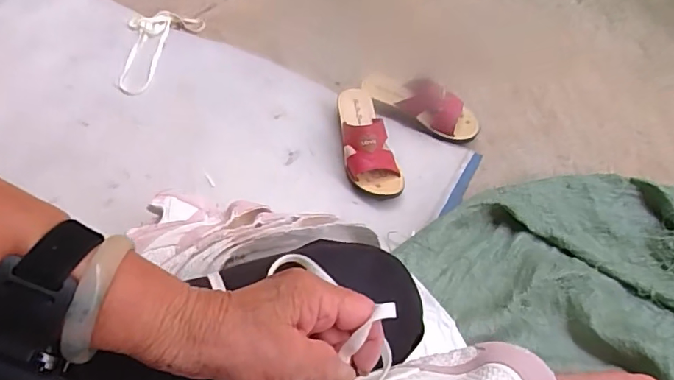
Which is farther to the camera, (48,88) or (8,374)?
(48,88)

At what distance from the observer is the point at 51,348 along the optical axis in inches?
10.11

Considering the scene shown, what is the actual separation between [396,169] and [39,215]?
0.649m

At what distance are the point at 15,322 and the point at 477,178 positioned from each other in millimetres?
782

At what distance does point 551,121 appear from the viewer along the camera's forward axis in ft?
3.234

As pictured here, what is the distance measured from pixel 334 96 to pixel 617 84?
57.2 centimetres

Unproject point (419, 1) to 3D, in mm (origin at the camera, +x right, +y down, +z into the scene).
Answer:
(192, -438, 1183)

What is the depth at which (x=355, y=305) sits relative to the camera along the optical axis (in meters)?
0.292

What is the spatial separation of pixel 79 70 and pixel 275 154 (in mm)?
466

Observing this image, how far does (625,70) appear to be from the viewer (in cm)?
104.8

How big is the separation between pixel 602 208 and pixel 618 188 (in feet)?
0.133

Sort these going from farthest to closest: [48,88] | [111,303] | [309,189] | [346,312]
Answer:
[48,88]
[309,189]
[346,312]
[111,303]

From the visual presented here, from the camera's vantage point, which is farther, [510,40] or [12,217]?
[510,40]

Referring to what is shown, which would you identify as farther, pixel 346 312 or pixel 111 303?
pixel 346 312

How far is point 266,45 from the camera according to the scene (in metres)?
1.103

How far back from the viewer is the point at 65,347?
246mm

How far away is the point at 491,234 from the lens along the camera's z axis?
821 mm

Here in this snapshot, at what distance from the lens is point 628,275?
787 millimetres

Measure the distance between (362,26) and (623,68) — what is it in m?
0.553

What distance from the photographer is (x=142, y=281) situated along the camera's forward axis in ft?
0.853

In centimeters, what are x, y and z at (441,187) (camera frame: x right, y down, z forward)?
(17.8, -0.4, 87.0)

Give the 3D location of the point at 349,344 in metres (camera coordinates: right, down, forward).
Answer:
(0.007, 0.089, 0.295)

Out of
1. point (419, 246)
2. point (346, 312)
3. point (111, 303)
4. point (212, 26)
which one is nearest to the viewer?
point (111, 303)
